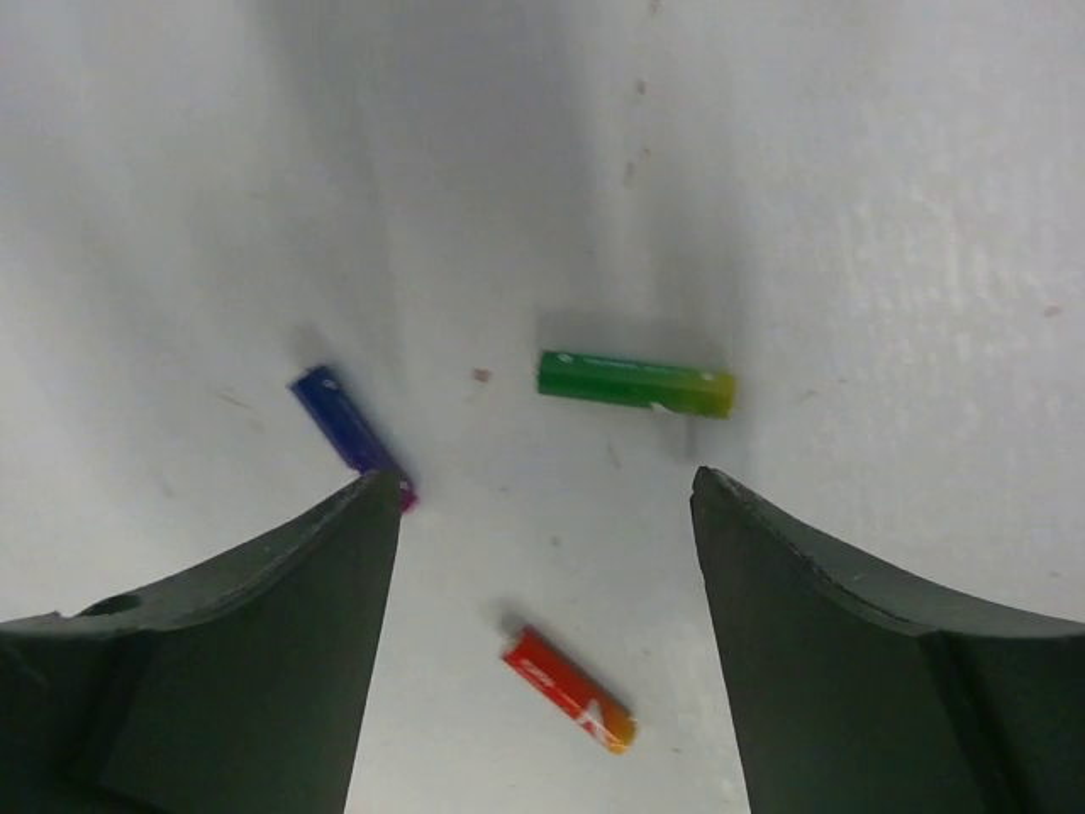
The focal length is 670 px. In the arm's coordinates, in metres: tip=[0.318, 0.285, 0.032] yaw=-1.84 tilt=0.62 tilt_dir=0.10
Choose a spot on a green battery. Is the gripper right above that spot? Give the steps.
Green battery: at (628, 382)
Where the gripper would land: (560, 462)
Error right in the image ≈ 0.016 m
Error up in the image ≈ 0.023 m
Image right, in the arm's axes = (cos(yaw), sin(yaw)) = (cos(-1.84), sin(-1.84)) = (-0.266, -0.964)
Image up, in the arm's axes = (-sin(yaw), cos(yaw)) = (0.964, -0.266)
Move = error right × image right + error up × image up = 0.016 × (-0.266, -0.964) + 0.023 × (0.964, -0.266) = (0.018, -0.022) m
Target = tip + move = (0.318, 0.285) + (0.018, -0.022) = (0.336, 0.263) m
Length of the move = √(0.018² + (-0.022)²) = 0.028 m
Lined up (within 0.02 m)? 0.028 ≥ 0.02, so no
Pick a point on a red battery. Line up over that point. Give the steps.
Red battery: at (533, 657)
Where the gripper would land: (560, 462)
Error right in the image ≈ -0.006 m
Error up in the image ≈ -0.056 m
Image right, in the arm's axes = (cos(yaw), sin(yaw)) = (cos(-1.84), sin(-1.84)) = (-0.266, -0.964)
Image up, in the arm's axes = (-sin(yaw), cos(yaw)) = (0.964, -0.266)
Move = error right × image right + error up × image up = -0.006 × (-0.266, -0.964) + (-0.056) × (0.964, -0.266) = (-0.052, 0.021) m
Target = tip + move = (0.318, 0.285) + (-0.052, 0.021) = (0.266, 0.306) m
Length of the move = √((-0.052)² + 0.021²) = 0.056 m
Lined up already (within 0.02 m)? 0.056 ≥ 0.02, so no
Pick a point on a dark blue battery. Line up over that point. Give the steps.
Dark blue battery: at (322, 394)
Where the gripper would land: (560, 462)
Error right in the image ≈ -0.057 m
Error up in the image ≈ 0.016 m
Image right, in the arm's axes = (cos(yaw), sin(yaw)) = (cos(-1.84), sin(-1.84)) = (-0.266, -0.964)
Image up, in the arm's axes = (-sin(yaw), cos(yaw)) = (0.964, -0.266)
Move = error right × image right + error up × image up = -0.057 × (-0.266, -0.964) + 0.016 × (0.964, -0.266) = (0.031, 0.051) m
Target = tip + move = (0.318, 0.285) + (0.031, 0.051) = (0.349, 0.336) m
Length of the move = √(0.031² + 0.051²) = 0.060 m
Lined up already (within 0.02 m)? 0.060 ≥ 0.02, so no
